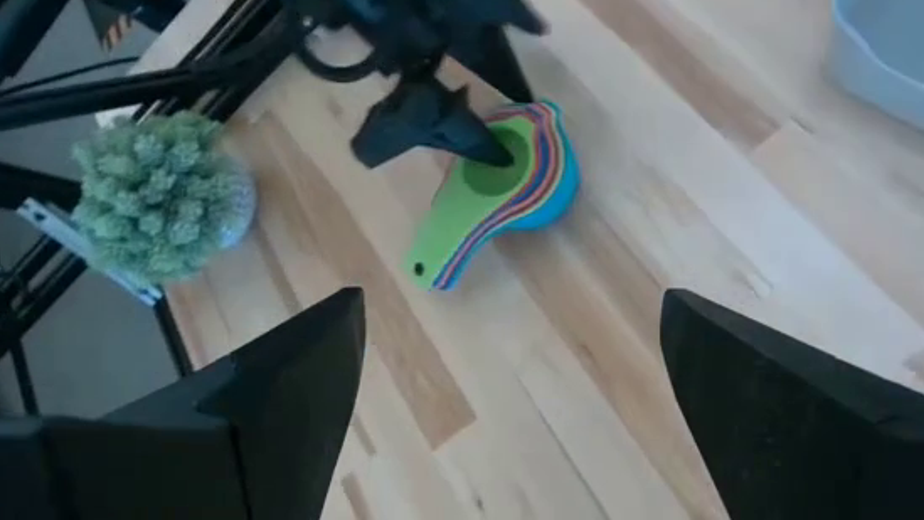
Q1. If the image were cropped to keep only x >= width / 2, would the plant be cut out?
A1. yes

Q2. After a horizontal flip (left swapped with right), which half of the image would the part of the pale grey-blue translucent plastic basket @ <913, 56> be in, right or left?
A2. left

